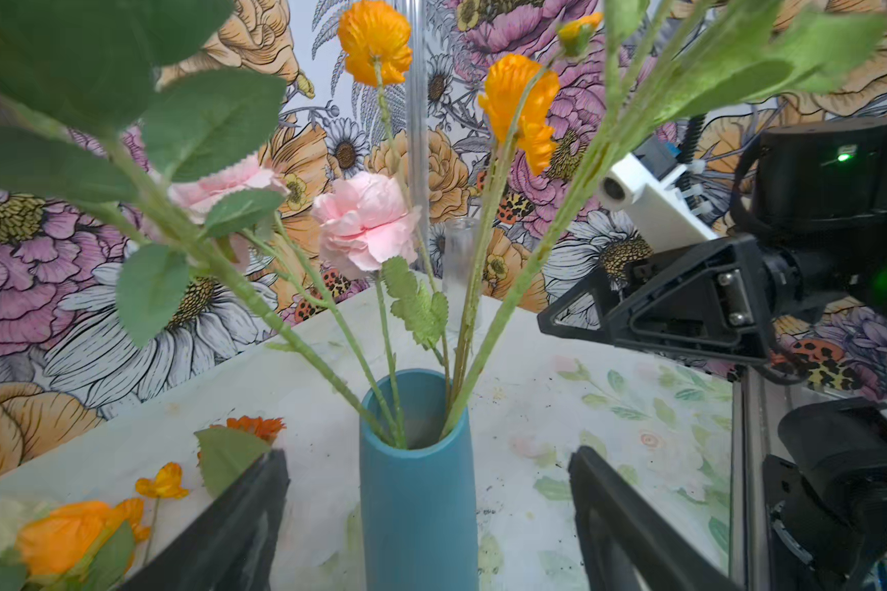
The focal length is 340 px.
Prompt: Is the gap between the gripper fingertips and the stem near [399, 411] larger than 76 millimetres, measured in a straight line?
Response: Yes

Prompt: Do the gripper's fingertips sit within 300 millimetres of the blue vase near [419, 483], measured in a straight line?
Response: Yes

